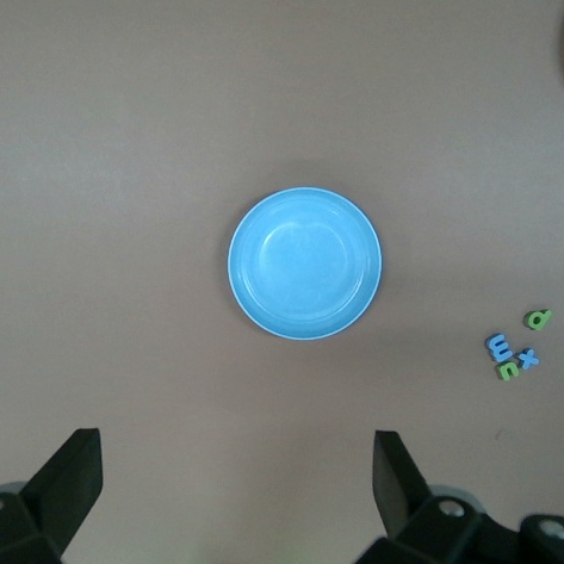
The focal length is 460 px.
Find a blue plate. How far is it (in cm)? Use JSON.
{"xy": [305, 253], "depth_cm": 62.2}
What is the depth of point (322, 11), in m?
0.588
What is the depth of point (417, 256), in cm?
63.2
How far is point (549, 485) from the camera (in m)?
0.681
